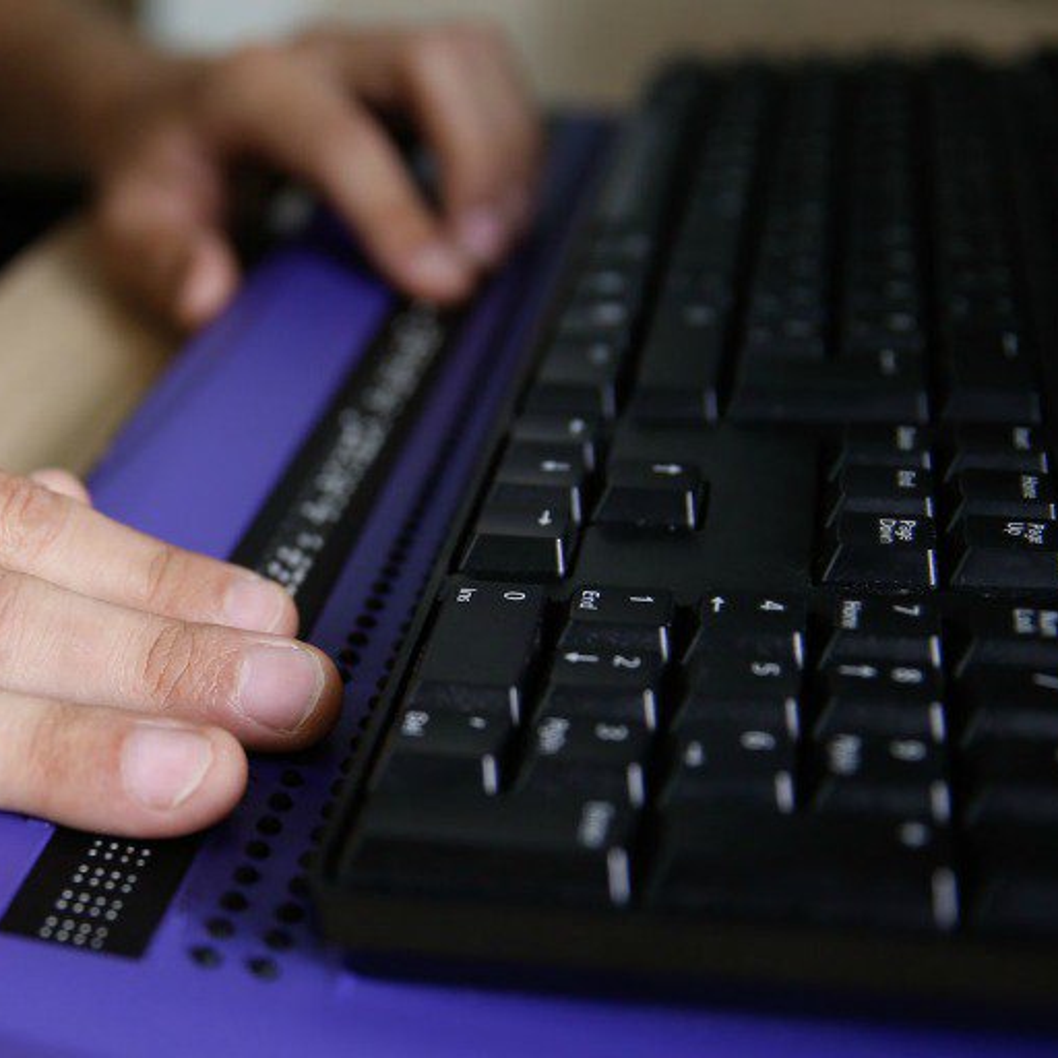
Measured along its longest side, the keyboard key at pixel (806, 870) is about 0.04 metres.
